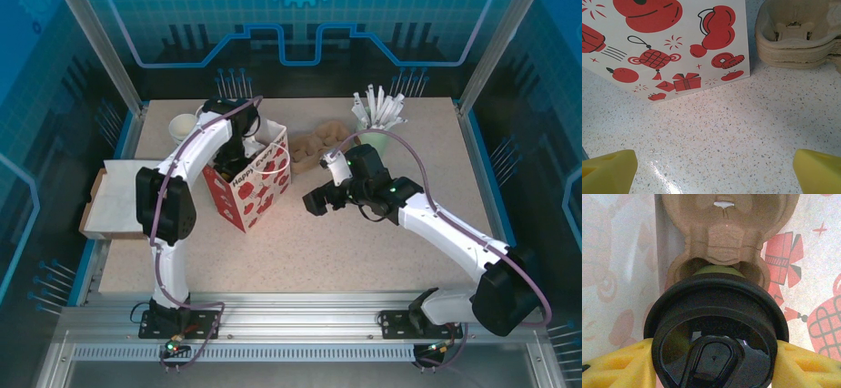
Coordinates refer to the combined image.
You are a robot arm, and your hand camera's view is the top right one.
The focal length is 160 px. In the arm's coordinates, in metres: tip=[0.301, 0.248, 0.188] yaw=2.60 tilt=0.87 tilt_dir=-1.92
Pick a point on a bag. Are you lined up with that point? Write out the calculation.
Bag: pixel (671, 44)
Going straight down, the gripper lands at: (739, 161)
Error right in the image ≈ -0.059 m
Error up in the image ≈ 0.128 m
Image right, in the arm's axes = (cos(yaw), sin(yaw)) = (cos(2.60), sin(2.60)) = (-0.857, 0.516)
Image up, in the arm's axes = (-sin(yaw), cos(yaw)) = (-0.516, -0.857)
Move = error right * image right + error up * image up = -0.059 * (-0.857, 0.516) + 0.128 * (-0.516, -0.857) = (-0.015, -0.140) m
New position = tip + move = (0.301, 0.248) + (-0.015, -0.140) = (0.286, 0.108) m
Length of the move = sqrt((-0.015)^2 + (-0.140)^2) = 0.141 m
Lined up (within 0.02 m)? 0.141 >= 0.02, so no
